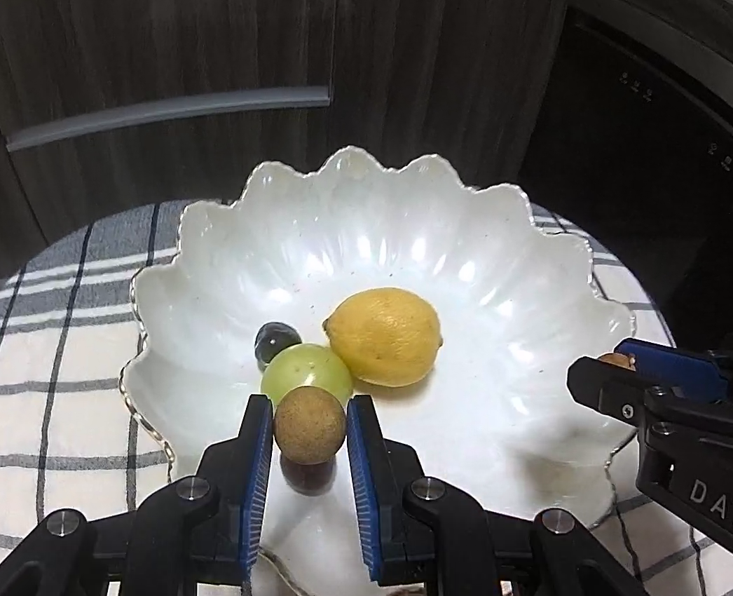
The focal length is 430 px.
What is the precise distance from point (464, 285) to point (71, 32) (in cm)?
65.3

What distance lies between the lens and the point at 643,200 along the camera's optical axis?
0.544m

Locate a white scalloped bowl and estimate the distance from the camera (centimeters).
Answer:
(511,270), 29.8 centimeters

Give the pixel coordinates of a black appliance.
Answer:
(700, 186)

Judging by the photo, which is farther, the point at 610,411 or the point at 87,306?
the point at 87,306

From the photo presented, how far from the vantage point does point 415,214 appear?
0.314m

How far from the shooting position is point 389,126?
74.9 centimetres

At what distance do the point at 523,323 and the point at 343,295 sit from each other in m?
0.128

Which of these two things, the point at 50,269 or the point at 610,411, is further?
the point at 50,269

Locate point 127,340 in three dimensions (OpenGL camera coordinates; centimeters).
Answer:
(-16.1, -2.9, -25.9)

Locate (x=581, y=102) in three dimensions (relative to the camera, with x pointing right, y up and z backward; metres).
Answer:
(0.379, 0.329, -0.620)

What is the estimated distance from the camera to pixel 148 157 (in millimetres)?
655

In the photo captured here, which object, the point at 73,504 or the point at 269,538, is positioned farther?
the point at 73,504

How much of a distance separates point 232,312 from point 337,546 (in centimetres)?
15.3

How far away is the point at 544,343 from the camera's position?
0.899 ft

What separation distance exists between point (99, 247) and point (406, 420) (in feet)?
0.917

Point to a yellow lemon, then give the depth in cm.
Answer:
(385,336), 22.1 cm

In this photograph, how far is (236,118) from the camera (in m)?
0.655

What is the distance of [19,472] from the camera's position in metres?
0.182

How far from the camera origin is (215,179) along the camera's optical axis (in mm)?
734

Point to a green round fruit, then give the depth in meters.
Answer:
[307, 371], 0.207 meters

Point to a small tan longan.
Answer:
(311, 425)
